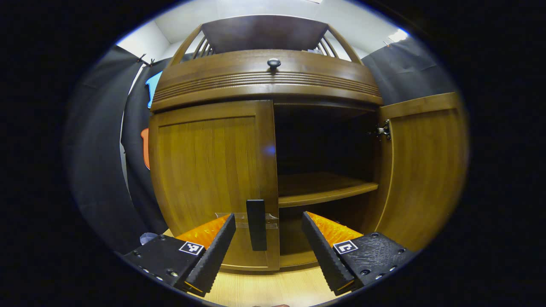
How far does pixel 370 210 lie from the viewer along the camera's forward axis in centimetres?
26.1

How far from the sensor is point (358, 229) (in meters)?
0.30

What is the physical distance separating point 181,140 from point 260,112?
6.07 inches

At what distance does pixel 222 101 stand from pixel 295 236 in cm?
56.0

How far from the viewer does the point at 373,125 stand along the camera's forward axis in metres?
0.25

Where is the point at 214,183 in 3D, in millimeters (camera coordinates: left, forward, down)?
(101, 226, 56)

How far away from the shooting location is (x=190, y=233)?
0.08 meters

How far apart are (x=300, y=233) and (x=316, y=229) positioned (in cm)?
47.5

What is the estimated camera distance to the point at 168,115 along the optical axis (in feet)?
0.65

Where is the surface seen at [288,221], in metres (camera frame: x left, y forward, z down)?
(-0.082, 0.576, 0.351)

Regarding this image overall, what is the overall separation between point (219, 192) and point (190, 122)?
0.508 feet

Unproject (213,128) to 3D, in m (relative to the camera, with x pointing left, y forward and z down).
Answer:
(0.100, 0.215, -0.052)

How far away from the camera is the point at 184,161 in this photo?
0.21 metres

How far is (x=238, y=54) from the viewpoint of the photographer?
0.21m

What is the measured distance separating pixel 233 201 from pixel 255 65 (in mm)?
296

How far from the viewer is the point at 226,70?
20.5 cm

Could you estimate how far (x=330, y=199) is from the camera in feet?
0.80

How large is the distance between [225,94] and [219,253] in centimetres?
24.6
